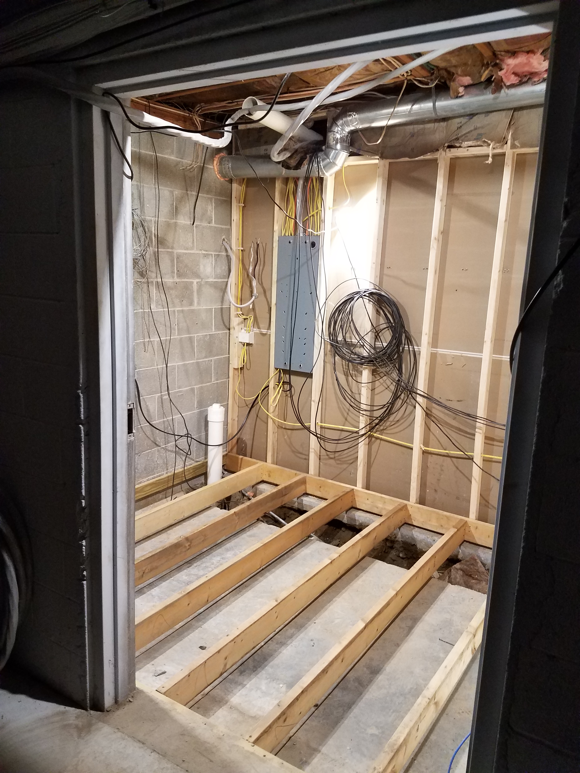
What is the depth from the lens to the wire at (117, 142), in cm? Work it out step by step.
Opposite edges: (109, 112), (129, 179)
Physical size across the line of sight ≈ 20.7 cm
Size in pixels = √((129 − 109)² + (179 − 112)²) = 70 px
Focal length ≈ 580 px
Depth = focal length × physical size / size in pixels = 580 × 20.7 / 70 = 171.5 cm
